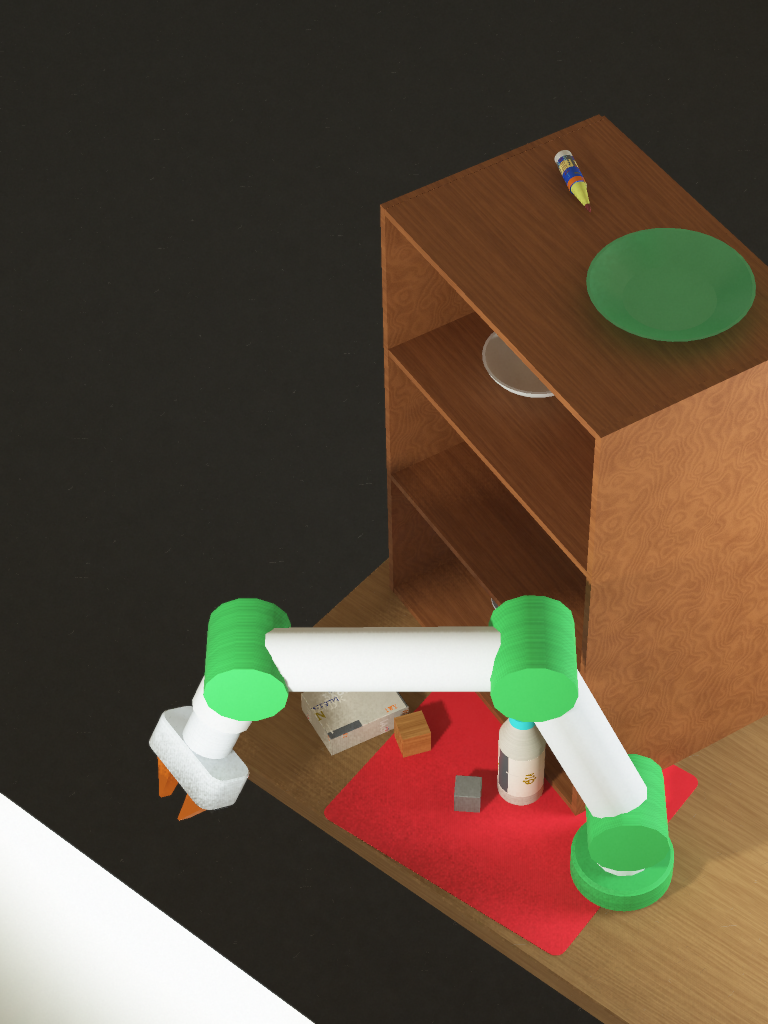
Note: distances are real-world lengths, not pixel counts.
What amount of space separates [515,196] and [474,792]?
2.095 feet

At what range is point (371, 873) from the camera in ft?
11.138

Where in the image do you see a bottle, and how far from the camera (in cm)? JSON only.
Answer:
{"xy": [521, 762], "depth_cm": 258.4}

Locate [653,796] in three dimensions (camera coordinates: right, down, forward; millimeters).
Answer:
(271, 286, 2480)

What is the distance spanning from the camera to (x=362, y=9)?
473.8 cm

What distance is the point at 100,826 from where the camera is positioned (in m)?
3.456

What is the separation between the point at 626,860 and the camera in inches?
98.12

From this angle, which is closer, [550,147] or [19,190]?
[550,147]

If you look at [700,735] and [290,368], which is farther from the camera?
[290,368]

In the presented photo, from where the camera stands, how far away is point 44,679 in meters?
3.637

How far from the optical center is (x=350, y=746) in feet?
8.842

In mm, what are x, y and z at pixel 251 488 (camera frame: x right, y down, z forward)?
(-209, -37, 3890)

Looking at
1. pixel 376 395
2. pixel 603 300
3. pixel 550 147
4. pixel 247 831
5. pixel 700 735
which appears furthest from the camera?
pixel 376 395

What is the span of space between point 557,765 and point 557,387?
57.0cm

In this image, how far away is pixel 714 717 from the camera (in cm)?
265.6

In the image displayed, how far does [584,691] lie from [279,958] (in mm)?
1097

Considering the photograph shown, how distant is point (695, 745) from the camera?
267.3 cm

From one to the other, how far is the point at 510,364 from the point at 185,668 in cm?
124.8
